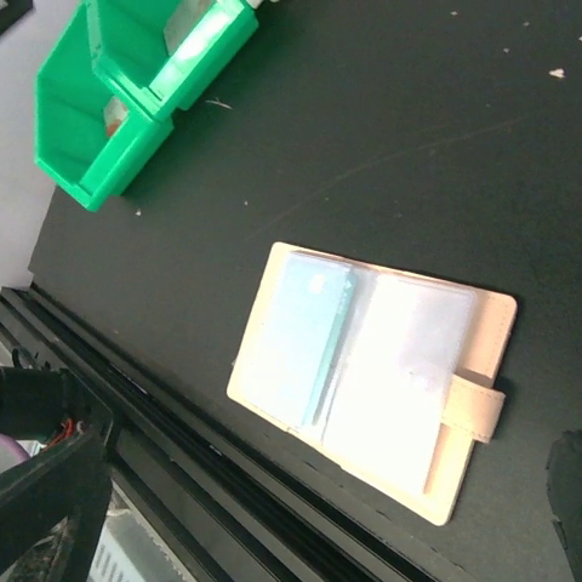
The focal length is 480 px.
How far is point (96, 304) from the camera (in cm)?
46.8
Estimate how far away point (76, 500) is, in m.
0.08
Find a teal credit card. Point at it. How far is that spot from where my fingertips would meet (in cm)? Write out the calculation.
Where the fingertips would meet: at (327, 457), depth ≈ 9.6 cm
Teal credit card: at (290, 360), depth ≈ 27.2 cm
Forward = object depth - fingertip depth = 27.2 - 9.6 = 17.6 cm
Right of the fingertips ≈ -1.6 cm
Down from the fingertips ≈ 0.6 cm
Straight-line distance = sqrt(forward^2 + right^2 + down^2) = sqrt(17.6^2 + (-1.6)^2 + 0.6^2) = 17.7 cm
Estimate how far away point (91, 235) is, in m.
0.51
